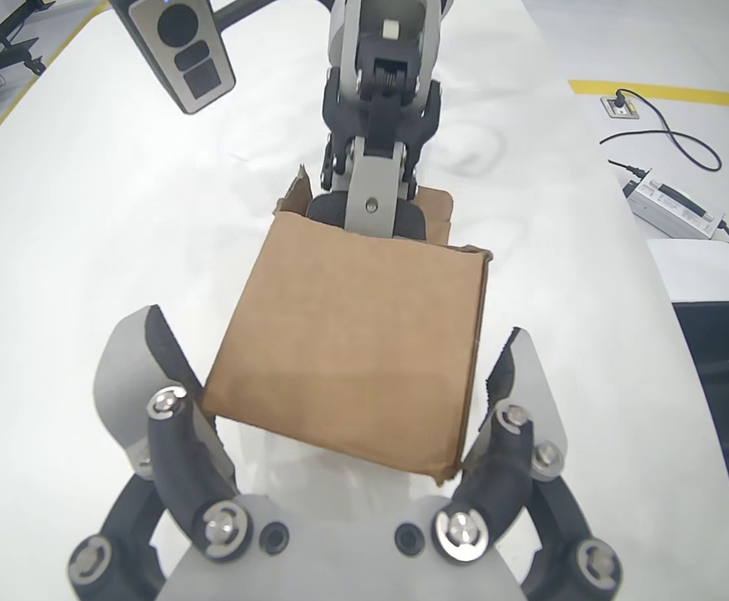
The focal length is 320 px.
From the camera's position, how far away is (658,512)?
147mm

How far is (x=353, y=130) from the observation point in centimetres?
13.3

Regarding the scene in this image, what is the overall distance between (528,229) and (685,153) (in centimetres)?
143.6

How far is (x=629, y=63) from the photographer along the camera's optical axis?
1382 mm

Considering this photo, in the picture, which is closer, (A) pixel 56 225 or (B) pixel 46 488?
(B) pixel 46 488

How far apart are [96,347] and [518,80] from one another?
1.394 ft

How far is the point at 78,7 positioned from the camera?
205.1 cm

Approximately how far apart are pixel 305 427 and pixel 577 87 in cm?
173.5

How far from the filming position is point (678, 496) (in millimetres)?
151

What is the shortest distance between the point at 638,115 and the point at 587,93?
0.683 feet

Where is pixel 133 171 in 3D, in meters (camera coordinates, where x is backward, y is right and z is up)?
(-0.255, -0.196, 0.111)

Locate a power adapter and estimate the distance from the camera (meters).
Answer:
(673, 211), 0.910 meters

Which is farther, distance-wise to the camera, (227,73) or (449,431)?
(227,73)

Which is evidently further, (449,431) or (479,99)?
(479,99)

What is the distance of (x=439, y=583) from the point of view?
0.049m

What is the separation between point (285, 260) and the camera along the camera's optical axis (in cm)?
12.1

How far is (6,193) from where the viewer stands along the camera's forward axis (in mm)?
246

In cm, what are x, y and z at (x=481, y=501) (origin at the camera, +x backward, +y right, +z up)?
(-6.6, 2.5, -4.3)
